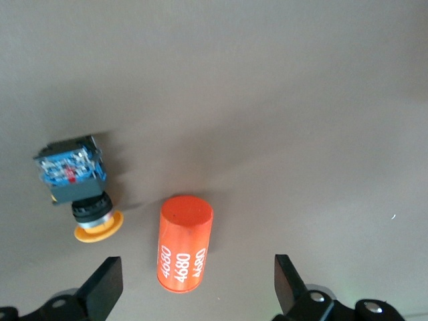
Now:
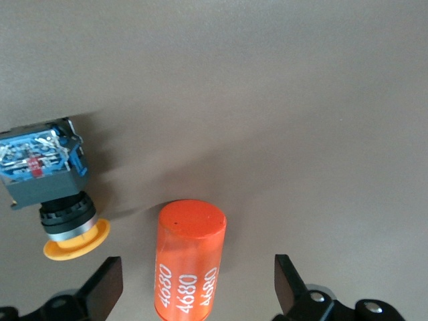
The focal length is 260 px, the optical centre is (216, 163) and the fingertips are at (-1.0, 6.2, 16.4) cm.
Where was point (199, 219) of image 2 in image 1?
[192, 212]
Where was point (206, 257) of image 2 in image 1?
[197, 241]
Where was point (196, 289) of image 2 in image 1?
[189, 265]
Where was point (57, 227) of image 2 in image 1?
[85, 218]
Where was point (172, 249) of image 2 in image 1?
[171, 234]
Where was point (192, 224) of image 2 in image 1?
[187, 216]
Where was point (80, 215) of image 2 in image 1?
[102, 209]
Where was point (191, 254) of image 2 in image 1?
[185, 238]
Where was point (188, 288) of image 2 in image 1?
[183, 263]
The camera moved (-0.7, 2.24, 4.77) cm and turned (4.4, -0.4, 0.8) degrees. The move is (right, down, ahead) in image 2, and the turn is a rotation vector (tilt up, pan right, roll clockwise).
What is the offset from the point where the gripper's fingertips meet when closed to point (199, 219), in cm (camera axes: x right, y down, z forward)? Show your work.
In image 1: (192, 212)
Lens distortion: small, but there's too little parallax to triangulate reliably
Depth ≈ 17.2 cm
Right of the camera = (x - centre x) * depth / focal length = (199 - 216) * 17.2 / 260 = -1.1 cm
Down from the camera = (y - centre y) * depth / focal length = (219 - 163) * 17.2 / 260 = 3.7 cm
From the fingertips = (right, down, depth) - fingertips = (-1.1, 3.7, 17.2) - (-1.0, 6.2, 16.4) = (-0.1, -2.5, 0.8) cm
Between the fingers? no
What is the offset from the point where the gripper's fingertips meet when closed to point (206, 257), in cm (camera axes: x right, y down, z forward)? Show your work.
In image 1: (197, 241)
Lens distortion: small
Corrected for the turn = (197, 241) rotated by (-4.4, 0.4, -0.8) degrees = (200, 264)
Parallax in y = 264 - 257 = 7 px, too small to triangulate
Depth ≈ 16.4 cm
Right of the camera = (x - centre x) * depth / focal length = (206 - 216) * 16.4 / 260 = -0.6 cm
Down from the camera = (y - centre y) * depth / focal length = (257 - 163) * 16.4 / 260 = 5.9 cm
From the fingertips = (right, down, depth) - fingertips = (-0.6, 5.9, 16.4) - (-1.0, 6.2, 16.4) = (0.4, -0.3, 0.0) cm
Between the fingers? yes
